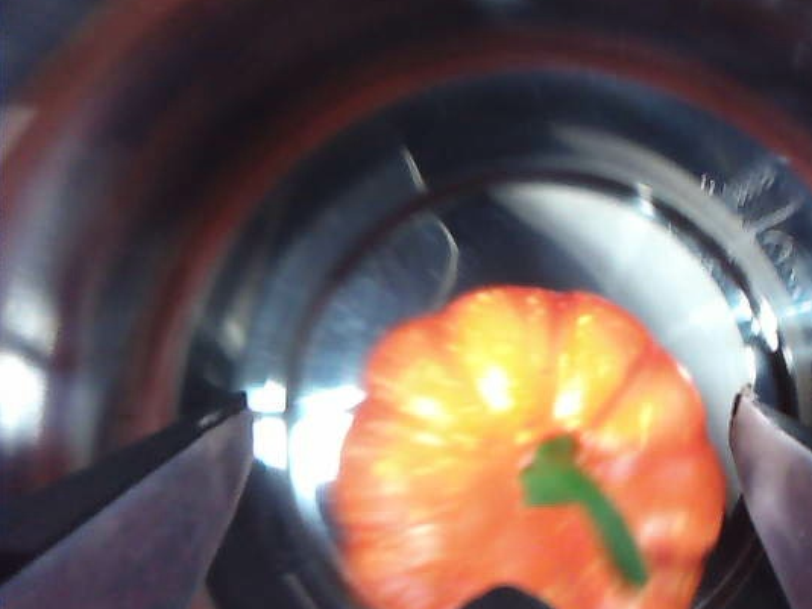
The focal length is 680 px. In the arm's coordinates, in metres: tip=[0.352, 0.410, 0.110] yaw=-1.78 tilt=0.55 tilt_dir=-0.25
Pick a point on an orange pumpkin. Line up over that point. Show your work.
Orange pumpkin: at (527, 463)
Spot straight below the gripper: (494, 411)
Gap right in the picture ≈ 0.005 m
Gap up in the picture ≈ -0.008 m
Picture right, in the arm's axes = (cos(yaw), sin(yaw)) = (cos(-1.78), sin(-1.78)) = (-0.208, -0.978)
Picture up, in the arm's axes = (-sin(yaw), cos(yaw)) = (0.978, -0.208)
Move = gap right × picture right + gap up × picture up = 0.005 × (-0.208, -0.978) + (-0.008) × (0.978, -0.208) = (-0.009, -0.003) m
Target = tip + move = (0.352, 0.410) + (-0.009, -0.003) = (0.343, 0.407) m
Distance to move = √((-0.009)² + (-0.003)²) = 0.009 m
Lined up to begin with (within 0.02 m)? 0.009 < 0.02, so yes
